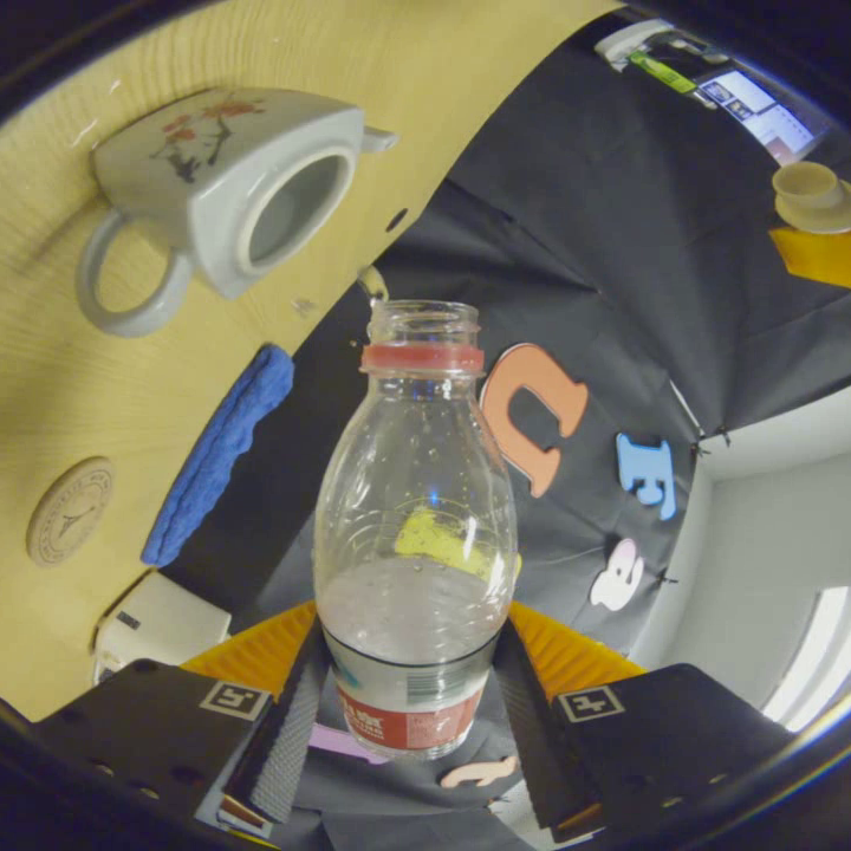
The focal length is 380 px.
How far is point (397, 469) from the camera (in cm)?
9.6
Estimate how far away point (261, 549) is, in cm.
55.4
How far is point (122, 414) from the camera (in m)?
0.258
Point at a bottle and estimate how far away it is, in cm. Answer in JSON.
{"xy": [416, 569], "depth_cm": 9.3}
